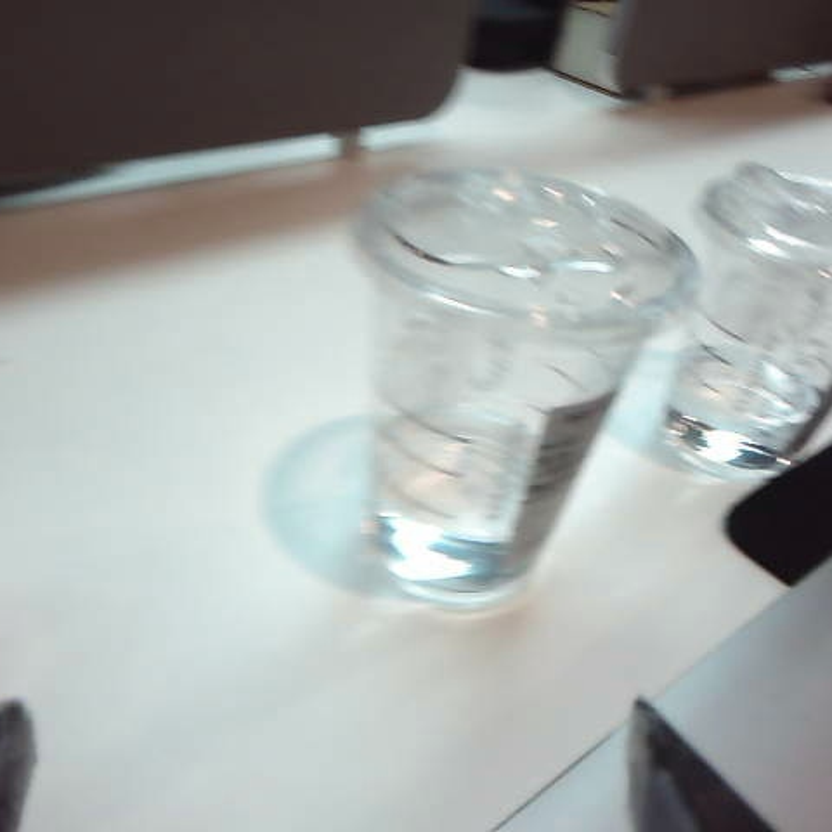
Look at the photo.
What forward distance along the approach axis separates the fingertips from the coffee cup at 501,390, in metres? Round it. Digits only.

0.12

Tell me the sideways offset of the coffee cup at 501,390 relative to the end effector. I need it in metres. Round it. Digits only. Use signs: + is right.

0.03

